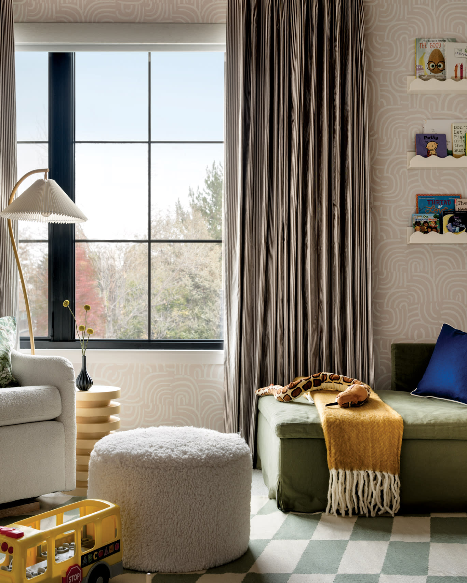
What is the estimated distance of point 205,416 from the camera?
125 inches

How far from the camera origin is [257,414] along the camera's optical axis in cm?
298

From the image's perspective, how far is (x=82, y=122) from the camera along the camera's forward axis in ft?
10.8

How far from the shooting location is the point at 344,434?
2221 millimetres

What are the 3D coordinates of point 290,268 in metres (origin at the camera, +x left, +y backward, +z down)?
(-0.28, -3.02, -0.11)

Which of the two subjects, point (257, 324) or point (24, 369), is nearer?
point (24, 369)

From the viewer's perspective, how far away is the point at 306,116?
305cm

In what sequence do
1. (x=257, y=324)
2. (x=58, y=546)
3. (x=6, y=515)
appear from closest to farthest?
(x=58, y=546) → (x=6, y=515) → (x=257, y=324)

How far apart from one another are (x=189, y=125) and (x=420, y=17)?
132 centimetres

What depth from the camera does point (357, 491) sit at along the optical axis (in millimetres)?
2239

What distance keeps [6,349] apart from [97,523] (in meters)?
1.13

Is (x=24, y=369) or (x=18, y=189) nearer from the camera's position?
(x=24, y=369)

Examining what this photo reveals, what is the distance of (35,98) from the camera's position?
129 inches

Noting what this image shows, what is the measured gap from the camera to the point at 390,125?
3138 mm

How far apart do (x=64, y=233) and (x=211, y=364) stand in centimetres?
104

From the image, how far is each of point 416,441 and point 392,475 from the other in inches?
6.1

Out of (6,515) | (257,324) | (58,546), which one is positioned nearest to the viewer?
(58,546)

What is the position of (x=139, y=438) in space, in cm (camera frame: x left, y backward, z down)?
(29, -189, 45)

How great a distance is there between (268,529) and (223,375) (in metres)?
1.15

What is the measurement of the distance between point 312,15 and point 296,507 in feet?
7.60

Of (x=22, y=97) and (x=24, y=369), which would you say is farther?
(x=22, y=97)

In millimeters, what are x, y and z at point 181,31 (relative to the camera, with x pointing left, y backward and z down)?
(270, -3152, -1341)

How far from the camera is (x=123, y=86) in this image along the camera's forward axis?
3.29 meters
